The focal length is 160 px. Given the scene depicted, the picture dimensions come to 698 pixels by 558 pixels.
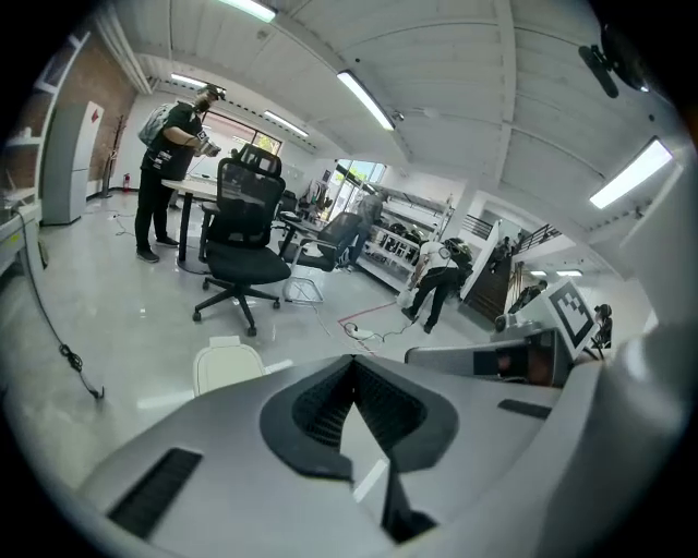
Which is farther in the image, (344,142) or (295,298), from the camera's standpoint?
(344,142)

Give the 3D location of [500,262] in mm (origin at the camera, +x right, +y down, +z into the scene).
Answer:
(4246, -434, 3680)

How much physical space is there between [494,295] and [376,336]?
174.21 inches

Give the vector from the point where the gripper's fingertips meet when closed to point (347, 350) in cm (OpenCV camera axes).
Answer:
(-2.4, 53.0, 113.7)

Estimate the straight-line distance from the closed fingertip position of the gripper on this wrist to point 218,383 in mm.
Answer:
499

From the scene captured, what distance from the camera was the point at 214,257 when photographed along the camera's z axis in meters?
0.760

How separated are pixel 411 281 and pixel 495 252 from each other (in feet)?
10.764

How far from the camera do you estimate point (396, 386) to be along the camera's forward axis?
71 mm

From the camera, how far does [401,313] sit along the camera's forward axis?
2351 mm

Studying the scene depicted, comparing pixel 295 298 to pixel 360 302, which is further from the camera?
pixel 360 302

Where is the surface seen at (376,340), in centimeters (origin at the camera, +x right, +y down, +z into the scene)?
(26.4, 61.1, 151.7)

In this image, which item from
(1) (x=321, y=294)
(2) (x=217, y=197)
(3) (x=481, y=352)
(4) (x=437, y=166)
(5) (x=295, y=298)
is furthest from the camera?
(4) (x=437, y=166)

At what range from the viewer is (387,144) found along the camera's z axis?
288.6 cm

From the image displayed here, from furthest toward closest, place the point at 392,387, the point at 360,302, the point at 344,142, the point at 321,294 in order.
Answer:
the point at 344,142 → the point at 360,302 → the point at 321,294 → the point at 392,387

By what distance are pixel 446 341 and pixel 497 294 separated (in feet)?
10.929

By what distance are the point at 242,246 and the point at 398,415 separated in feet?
4.385

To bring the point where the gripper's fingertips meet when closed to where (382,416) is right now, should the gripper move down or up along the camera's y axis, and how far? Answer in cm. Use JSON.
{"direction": "down", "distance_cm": 2.7}

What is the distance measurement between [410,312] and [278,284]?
1825mm

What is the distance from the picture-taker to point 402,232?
2.996 metres

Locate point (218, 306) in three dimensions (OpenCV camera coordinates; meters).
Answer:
(-0.966, 0.218, 1.022)

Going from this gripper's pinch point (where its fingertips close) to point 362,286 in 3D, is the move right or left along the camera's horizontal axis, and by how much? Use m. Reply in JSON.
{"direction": "right", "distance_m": 0.211}

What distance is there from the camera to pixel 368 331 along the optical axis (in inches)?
60.85

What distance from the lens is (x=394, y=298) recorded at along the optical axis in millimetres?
2816

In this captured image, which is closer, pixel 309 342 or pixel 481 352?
pixel 481 352

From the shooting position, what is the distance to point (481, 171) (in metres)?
2.240

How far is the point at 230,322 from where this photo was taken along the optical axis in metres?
0.973

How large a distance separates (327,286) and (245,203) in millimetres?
1392
